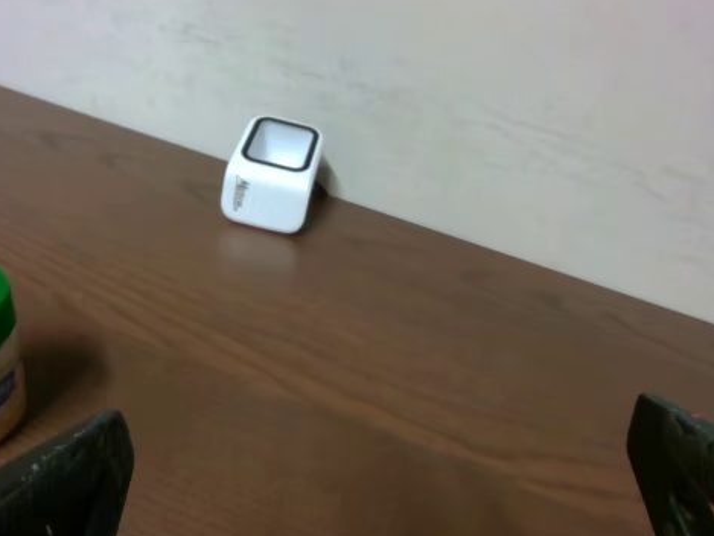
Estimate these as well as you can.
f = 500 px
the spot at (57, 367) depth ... 31 cm
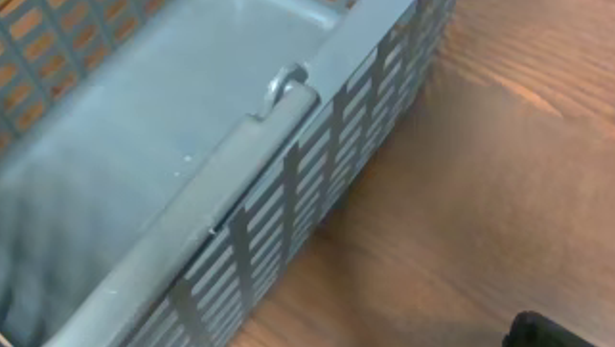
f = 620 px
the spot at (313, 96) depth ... 20 cm
